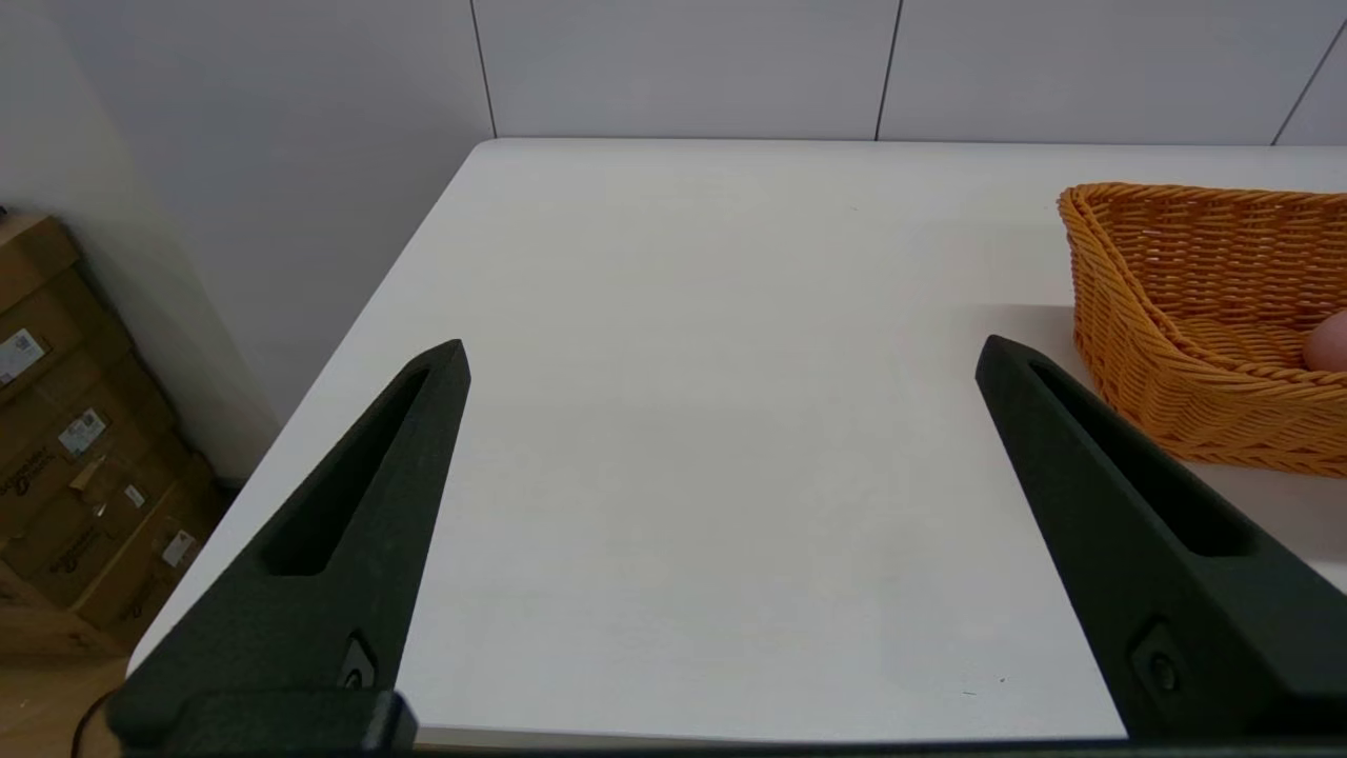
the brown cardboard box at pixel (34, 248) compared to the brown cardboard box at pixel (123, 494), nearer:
the brown cardboard box at pixel (34, 248)
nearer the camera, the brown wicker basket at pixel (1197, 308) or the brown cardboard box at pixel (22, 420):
the brown wicker basket
